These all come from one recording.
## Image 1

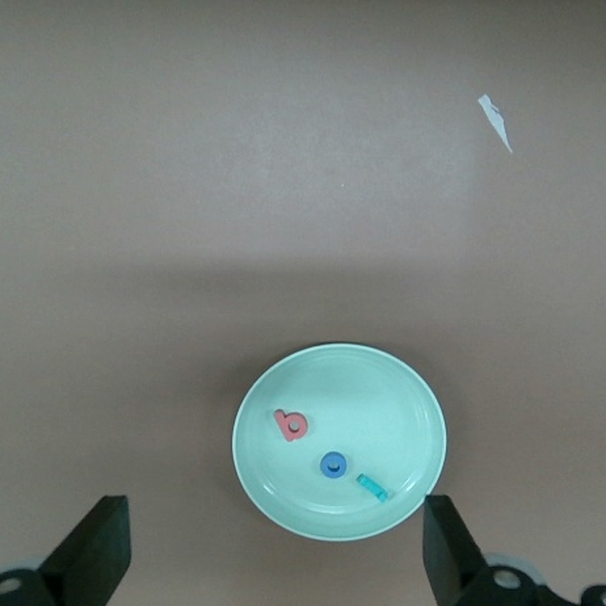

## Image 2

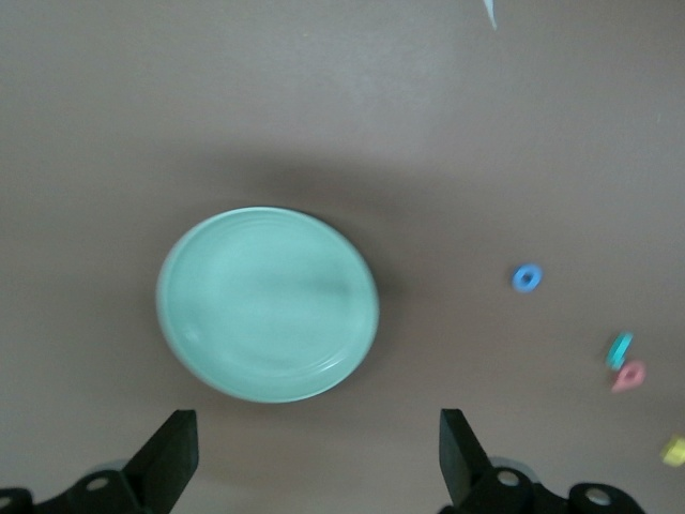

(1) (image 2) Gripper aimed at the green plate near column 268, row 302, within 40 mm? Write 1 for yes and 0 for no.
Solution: 0
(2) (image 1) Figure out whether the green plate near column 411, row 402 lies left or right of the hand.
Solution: Right.
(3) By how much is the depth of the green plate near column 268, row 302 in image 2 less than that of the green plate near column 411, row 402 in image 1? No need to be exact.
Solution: 78 mm.
